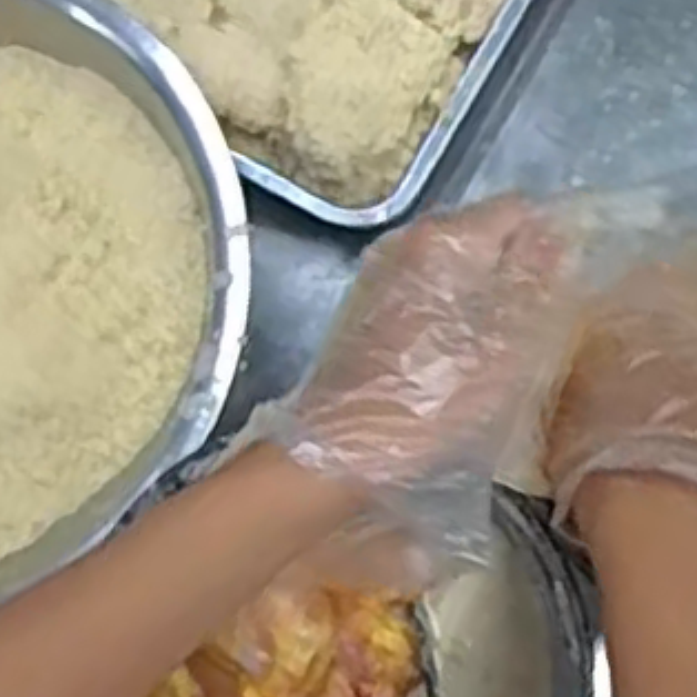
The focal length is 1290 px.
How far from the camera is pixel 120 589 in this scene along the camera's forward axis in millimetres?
403

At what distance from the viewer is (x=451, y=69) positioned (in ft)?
2.309

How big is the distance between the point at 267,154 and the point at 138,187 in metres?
0.070

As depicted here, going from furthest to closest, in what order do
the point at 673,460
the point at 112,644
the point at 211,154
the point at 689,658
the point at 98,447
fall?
the point at 98,447 > the point at 211,154 > the point at 673,460 > the point at 689,658 > the point at 112,644

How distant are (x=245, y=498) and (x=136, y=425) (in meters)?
0.320

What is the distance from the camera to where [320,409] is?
1.401 ft

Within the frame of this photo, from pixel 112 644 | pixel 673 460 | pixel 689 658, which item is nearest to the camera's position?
pixel 112 644

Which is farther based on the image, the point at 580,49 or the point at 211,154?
the point at 580,49

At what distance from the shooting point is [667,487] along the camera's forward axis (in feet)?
1.688

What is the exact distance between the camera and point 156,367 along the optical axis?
2.298ft

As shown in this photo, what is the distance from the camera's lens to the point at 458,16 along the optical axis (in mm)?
700

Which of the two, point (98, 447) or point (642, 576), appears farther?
point (98, 447)

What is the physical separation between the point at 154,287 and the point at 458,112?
0.191 metres

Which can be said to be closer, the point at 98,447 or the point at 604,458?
the point at 604,458

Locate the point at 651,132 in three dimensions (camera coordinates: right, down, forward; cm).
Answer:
(17.7, -12.7, 73.8)

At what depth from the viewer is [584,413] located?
22.38 inches

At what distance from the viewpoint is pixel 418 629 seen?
641mm

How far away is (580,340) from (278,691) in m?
0.214

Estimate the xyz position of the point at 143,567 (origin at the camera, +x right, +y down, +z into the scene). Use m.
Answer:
(-0.062, 0.066, 0.405)

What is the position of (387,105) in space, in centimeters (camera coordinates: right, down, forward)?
(2.1, -13.1, 68.9)

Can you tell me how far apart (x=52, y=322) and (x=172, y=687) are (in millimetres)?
198

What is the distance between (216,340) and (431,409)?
221 millimetres

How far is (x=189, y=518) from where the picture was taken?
408 mm
